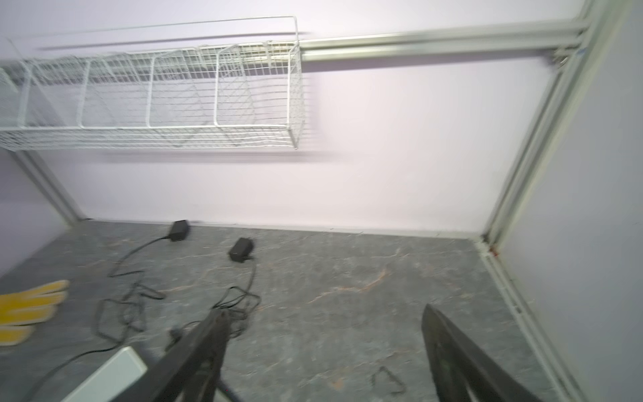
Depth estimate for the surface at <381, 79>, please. 0.425 m
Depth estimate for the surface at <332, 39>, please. 0.361 m
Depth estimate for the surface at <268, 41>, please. 0.373 m
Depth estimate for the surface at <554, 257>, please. 0.402 m
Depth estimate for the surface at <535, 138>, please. 0.433 m
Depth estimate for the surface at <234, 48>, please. 0.383 m
